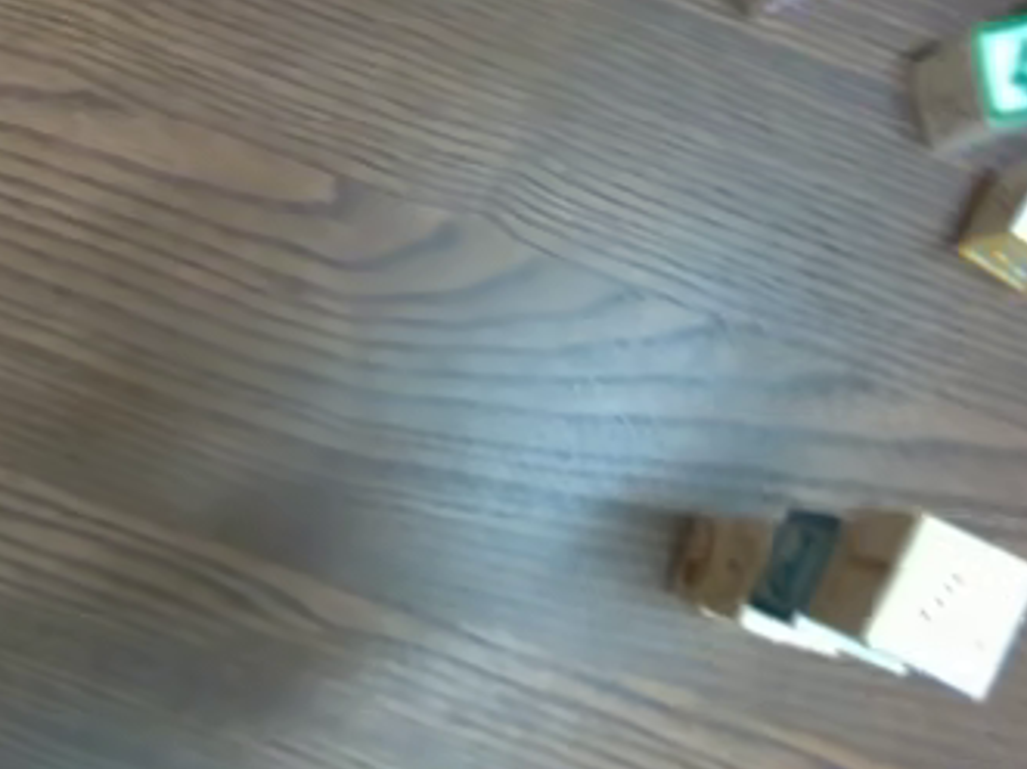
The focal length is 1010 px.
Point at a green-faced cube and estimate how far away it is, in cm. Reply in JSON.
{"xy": [1000, 79], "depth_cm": 29.9}
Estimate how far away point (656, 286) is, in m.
0.33
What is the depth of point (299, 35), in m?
0.32
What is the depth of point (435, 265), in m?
0.32
